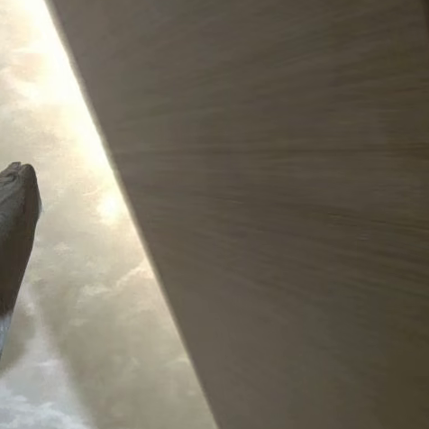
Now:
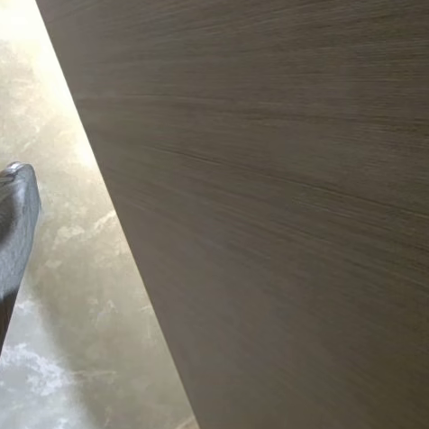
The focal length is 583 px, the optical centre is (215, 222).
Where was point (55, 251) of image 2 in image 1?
[79, 309]
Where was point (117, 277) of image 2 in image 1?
[140, 333]
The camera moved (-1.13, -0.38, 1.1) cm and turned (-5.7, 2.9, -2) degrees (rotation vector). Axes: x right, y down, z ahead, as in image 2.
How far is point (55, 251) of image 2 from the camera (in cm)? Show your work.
Same point in image 1: (79, 309)
Lens distortion: small
Corrected for the turn = (79, 309) rotated by (5.7, -2.9, 2) degrees = (47, 246)
Shift in x = 47 - 55 = -8 px, too small to triangulate
Depth by eye ≈ 56.6 cm
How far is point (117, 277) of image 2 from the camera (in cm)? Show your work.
Same point in image 1: (140, 333)
Lens distortion: small
Corrected for the turn = (140, 333) rotated by (5.7, -2.9, 2) degrees = (108, 271)
Shift in x = 108 - 117 = -9 px, too small to triangulate
Depth by eye ≈ 60.3 cm
